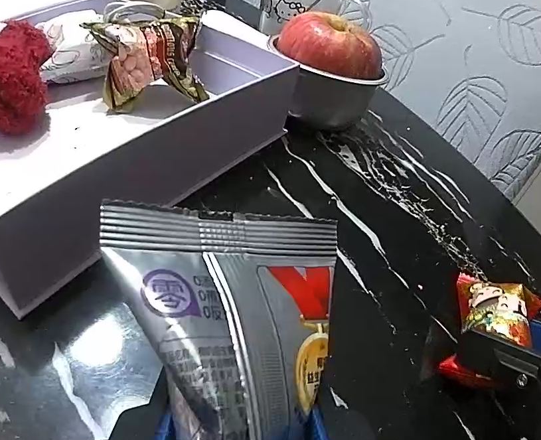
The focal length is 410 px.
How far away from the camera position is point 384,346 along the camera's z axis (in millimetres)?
190

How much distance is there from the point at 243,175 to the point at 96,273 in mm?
113

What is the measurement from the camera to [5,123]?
0.214 m

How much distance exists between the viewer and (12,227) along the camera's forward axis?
0.427 ft

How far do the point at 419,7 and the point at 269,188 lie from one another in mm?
404

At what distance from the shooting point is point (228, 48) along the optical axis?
0.945ft

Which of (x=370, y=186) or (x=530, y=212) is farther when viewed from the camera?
(x=530, y=212)

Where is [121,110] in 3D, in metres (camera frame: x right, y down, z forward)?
(-0.105, -0.081, 0.274)

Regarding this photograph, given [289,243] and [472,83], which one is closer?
[289,243]

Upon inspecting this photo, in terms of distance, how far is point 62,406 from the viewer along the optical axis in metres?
0.134

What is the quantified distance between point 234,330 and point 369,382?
0.117m

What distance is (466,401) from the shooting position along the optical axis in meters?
0.176

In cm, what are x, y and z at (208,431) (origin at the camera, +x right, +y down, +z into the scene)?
(-1.2, 4.2, 7.2)

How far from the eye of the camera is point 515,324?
0.537 feet

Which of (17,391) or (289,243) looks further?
(17,391)

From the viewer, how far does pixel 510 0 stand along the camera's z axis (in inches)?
16.00

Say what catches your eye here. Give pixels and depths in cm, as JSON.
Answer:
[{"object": "metal bowl", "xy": [332, 99], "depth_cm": 28.1}, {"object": "red apple", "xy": [329, 43], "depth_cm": 26.1}, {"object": "silver snack pouch", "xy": [232, 352], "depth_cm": 8.0}, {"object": "open lilac box", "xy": [79, 192], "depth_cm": 15.4}, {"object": "dark snack packet", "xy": [153, 59], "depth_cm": 25.4}]

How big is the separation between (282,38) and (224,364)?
26.2cm
